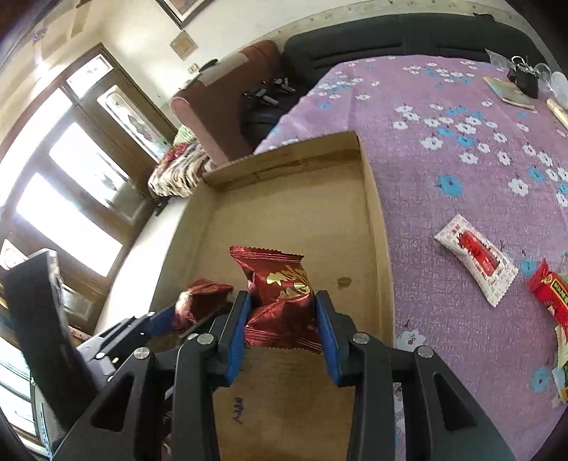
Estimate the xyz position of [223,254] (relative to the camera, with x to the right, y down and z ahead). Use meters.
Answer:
(-0.063, 0.016, 0.225)

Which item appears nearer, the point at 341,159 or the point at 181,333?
the point at 181,333

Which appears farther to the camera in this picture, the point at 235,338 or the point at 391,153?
the point at 391,153

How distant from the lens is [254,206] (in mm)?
244

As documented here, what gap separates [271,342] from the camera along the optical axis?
0.349 ft

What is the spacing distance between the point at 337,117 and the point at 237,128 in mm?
1079

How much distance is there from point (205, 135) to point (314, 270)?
4.000 ft

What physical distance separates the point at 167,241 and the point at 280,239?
201.4 cm

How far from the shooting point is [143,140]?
2328 millimetres

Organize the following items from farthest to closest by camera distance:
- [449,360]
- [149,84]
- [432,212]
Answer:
[149,84] > [432,212] > [449,360]

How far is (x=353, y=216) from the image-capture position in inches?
7.23

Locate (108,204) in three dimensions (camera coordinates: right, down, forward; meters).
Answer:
(-2.191, -0.446, 2.059)

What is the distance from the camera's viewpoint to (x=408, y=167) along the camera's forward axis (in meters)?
0.186

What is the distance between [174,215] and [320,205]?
225.2 cm

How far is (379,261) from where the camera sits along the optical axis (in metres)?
0.144

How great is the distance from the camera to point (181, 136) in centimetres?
205.5

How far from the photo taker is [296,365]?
13.5 cm

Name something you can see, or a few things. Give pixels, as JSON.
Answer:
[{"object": "booklet", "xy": [509, 92]}, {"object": "black binder clip", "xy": [524, 80]}, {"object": "red packet", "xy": [550, 294]}]
